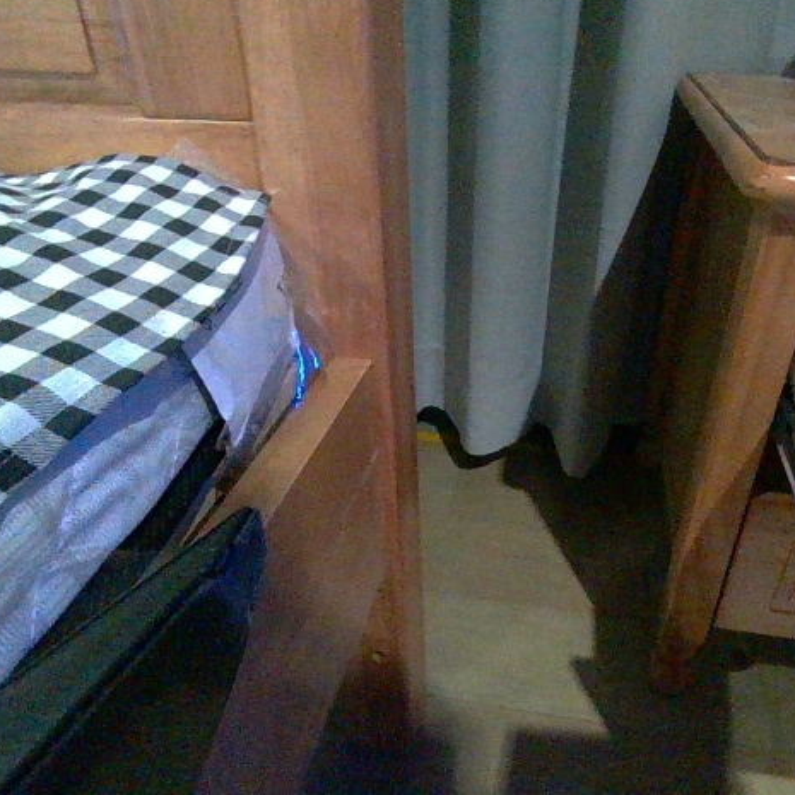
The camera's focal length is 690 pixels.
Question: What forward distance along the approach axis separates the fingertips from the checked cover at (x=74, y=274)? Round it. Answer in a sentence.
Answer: Projected onto the approach axis, the distance from the fingertips to the checked cover at (x=74, y=274) comes to 15 centimeters.

